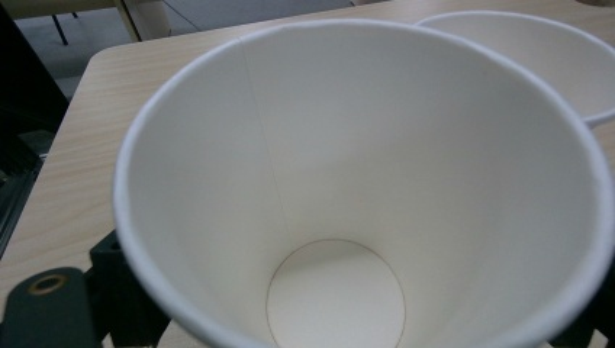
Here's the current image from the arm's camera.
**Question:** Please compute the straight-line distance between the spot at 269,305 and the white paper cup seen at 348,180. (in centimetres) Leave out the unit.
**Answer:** 6.9

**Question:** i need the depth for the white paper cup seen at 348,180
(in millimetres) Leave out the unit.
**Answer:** 132

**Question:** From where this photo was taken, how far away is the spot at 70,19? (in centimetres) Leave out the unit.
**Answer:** 182.2

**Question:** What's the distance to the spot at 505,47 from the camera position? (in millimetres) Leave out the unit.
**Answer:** 133

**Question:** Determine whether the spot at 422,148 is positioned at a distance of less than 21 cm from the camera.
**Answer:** Yes.

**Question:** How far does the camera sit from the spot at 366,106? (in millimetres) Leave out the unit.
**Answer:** 106

